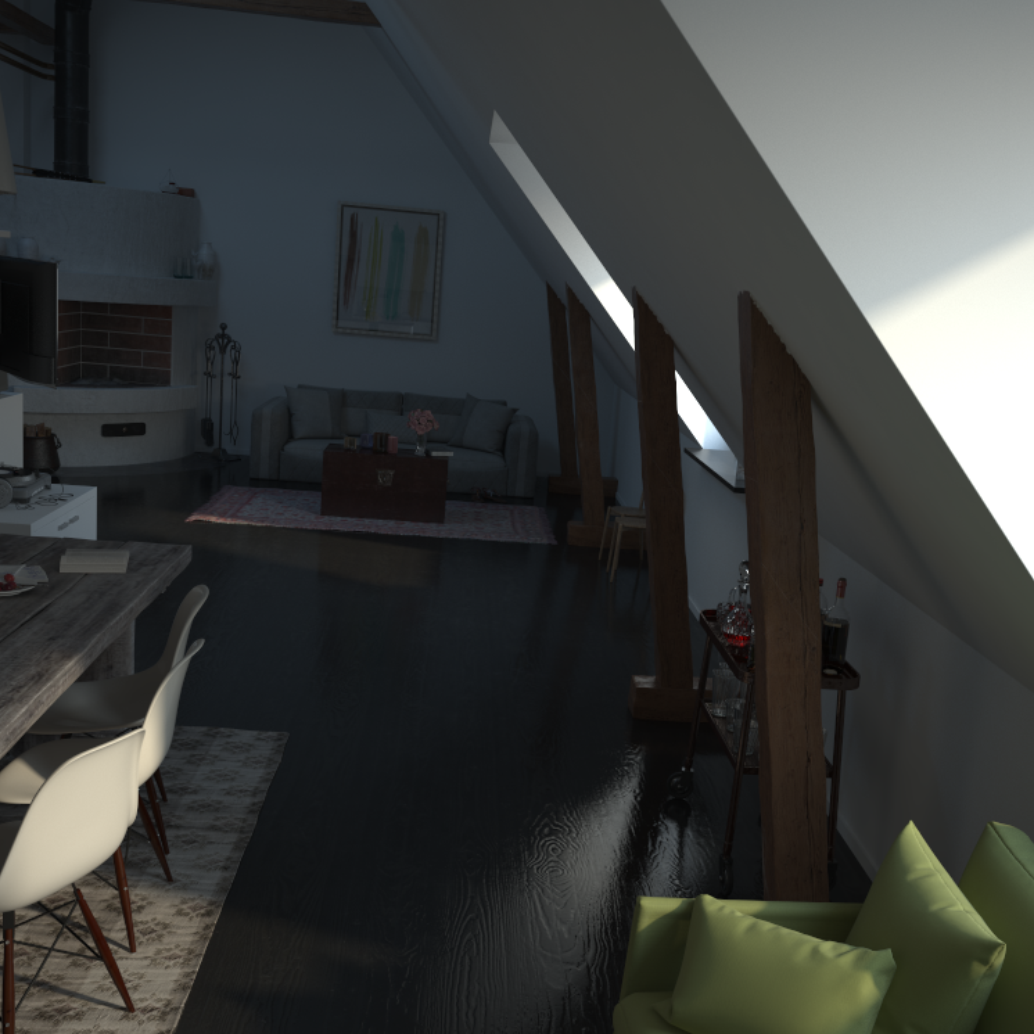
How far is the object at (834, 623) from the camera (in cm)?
391.1
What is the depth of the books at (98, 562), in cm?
414.6
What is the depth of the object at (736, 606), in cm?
411.4
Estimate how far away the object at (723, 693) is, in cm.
435.3
